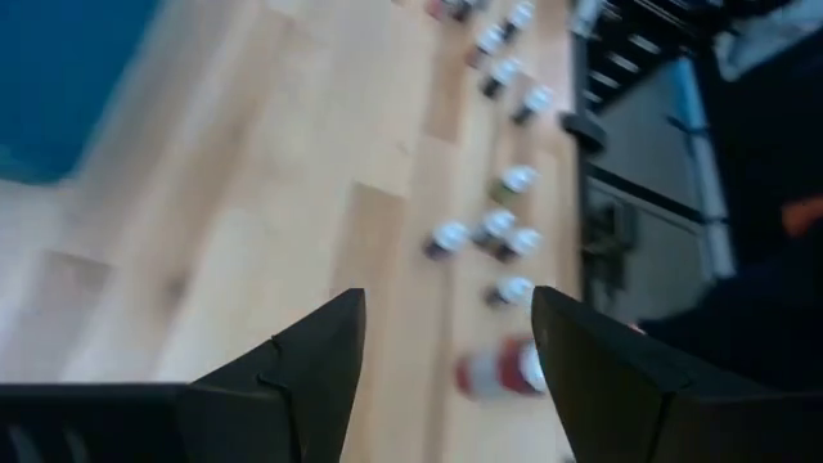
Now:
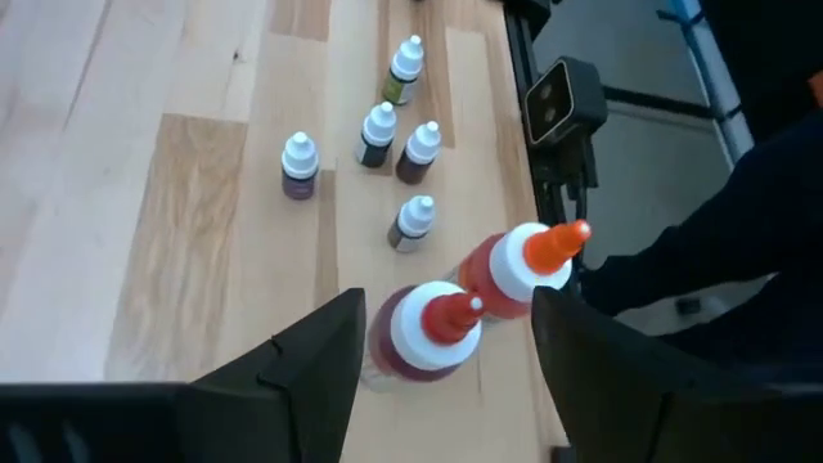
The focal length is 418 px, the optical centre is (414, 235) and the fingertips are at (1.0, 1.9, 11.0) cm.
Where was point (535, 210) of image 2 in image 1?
[581, 295]
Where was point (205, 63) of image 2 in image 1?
[380, 147]
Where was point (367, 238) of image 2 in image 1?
[473, 296]
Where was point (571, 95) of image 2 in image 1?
[618, 227]
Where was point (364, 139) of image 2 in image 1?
[484, 229]
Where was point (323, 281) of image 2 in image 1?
[444, 329]
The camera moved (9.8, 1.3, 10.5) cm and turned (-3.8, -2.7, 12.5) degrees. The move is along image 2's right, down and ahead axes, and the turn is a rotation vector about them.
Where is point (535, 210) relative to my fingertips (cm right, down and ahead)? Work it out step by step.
In image 1: (581, 295)
Lens distortion: small
Corrected for the turn = (581, 295) rotated by (3.8, 2.7, -12.5) degrees = (610, 228)
Shift in x = 610 − 535 = 75 px
Pixels from centre = 610 − 414 = 196 px
Depth = (focal length × move right − pixels from centre × move ahead) ÷ shift = (418 × 9.8 − 196 × 10.5) ÷ 75 = (4096.4 − 2058) ÷ 75 = 2038.4 ÷ 75 = 27.2 cm
Right of the camera = (x − centre x) × depth ÷ focal length = (535 − 414) × 27.2 ÷ 418 = 7.9 cm
Down from the camera = (y − centre y) × depth ÷ focal length = (210 − 235) × 27.2 ÷ 418 = -1.6 cm
Offset = (right, down, depth) − fingertips = (7.9, -1.6, 27.2) − (1.0, 1.9, 11.0) = (6.9, -3.5, 16.2) cm
Would the fingertips close on that exact spot? no
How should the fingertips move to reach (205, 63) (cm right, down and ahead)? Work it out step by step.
In image 1: (380, 147)
Lens distortion: small
Corrected for the turn = (380, 147) rotated by (3.8, 2.7, -12.5) degrees = (378, 126)
Shift in x = 378 − 205 = 173 px
Pixels from centre = 378 − 414 = -36 px
Depth = (focal length × move right − pixels from centre × move ahead) ÷ shift = (418 × 9.8 − (-36) × 10.5) ÷ 173 = (4096.4 − (-378)) ÷ 173 = 4474.4 ÷ 173 = 25.9 cm
Right of the camera ≈ -13.1 cm
Down from the camera ≈ -10.7 cm
Offset = (right, down, depth) − fingertips = (-13.1, -10.7, 25.9) − (1.0, 1.9, 11.0) = (-14.1, -12.6, 14.9) cm
Would the fingertips close on that exact spot? no
